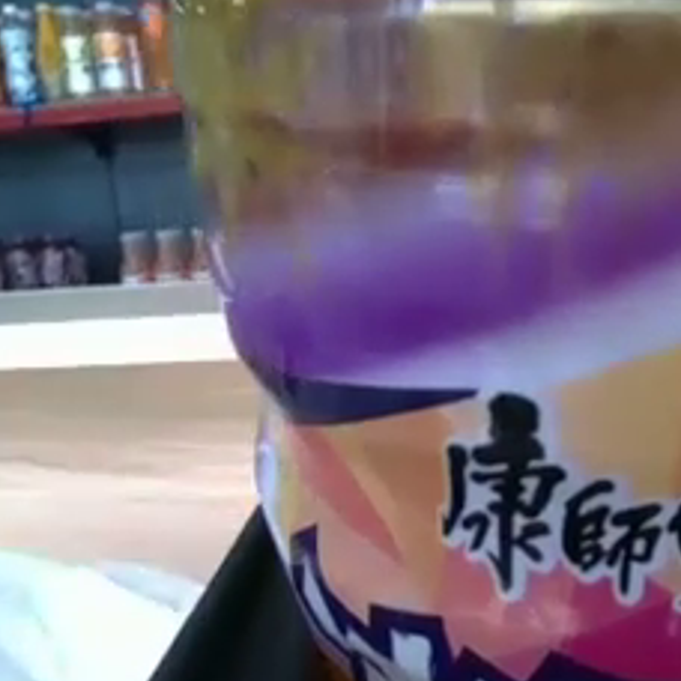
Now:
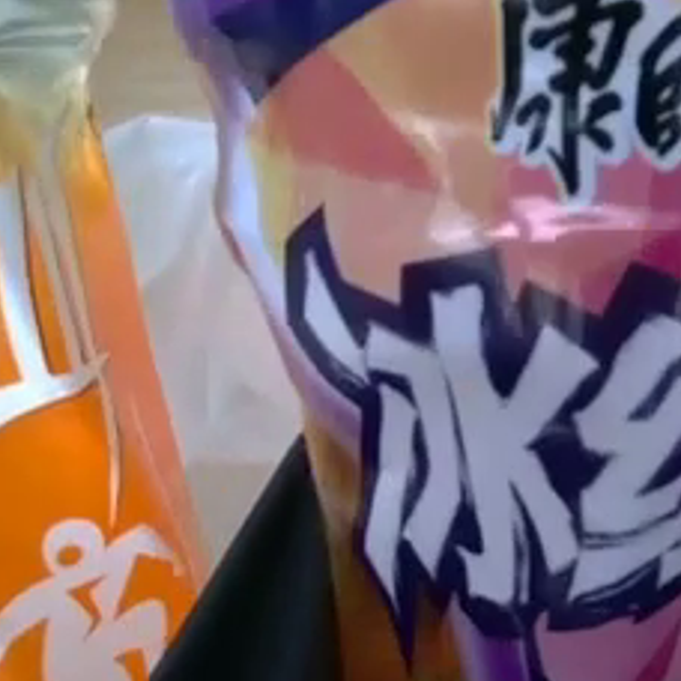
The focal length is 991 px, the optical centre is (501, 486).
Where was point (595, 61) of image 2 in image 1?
moved
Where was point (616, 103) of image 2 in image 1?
moved
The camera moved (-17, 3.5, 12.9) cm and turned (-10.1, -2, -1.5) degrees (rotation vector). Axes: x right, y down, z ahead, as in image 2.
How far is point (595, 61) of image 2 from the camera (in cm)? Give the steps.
In image 1: it moved, so can't triangulate
Estimated depth ≈ 5.6 cm
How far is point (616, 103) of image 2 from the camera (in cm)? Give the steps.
In image 1: it moved, so can't triangulate
Estimated depth ≈ 5.7 cm
